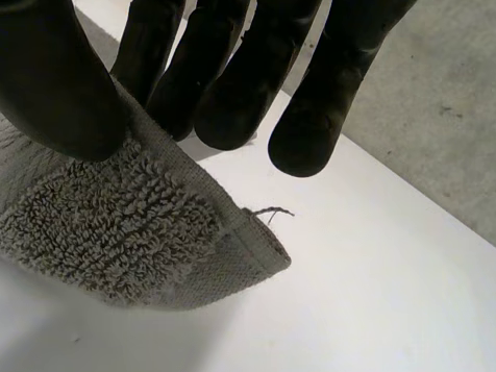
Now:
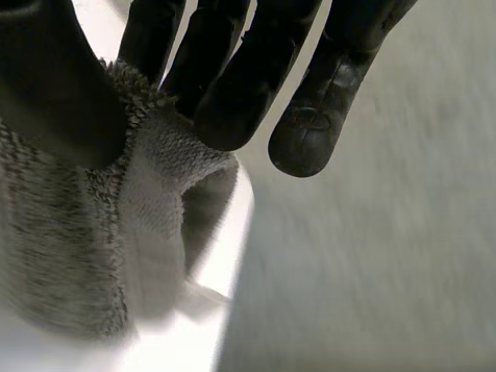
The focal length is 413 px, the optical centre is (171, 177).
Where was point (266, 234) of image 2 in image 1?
out of view
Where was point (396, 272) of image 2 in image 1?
out of view
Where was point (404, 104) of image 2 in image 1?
out of view
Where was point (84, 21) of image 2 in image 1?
hidden
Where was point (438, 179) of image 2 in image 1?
out of view
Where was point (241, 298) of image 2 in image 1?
out of view
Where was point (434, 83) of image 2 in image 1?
out of view
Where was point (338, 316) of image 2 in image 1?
out of view
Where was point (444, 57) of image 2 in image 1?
out of view
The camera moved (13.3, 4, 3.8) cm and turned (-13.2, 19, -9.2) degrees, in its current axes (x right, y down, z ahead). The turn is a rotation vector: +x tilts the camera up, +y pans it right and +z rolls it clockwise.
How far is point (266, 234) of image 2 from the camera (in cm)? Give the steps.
Match in image 1: out of view, so can't triangulate
Depth ≈ 69.5 cm
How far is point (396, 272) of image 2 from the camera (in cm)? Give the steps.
Match in image 1: out of view, so can't triangulate
Depth ≈ 65.4 cm
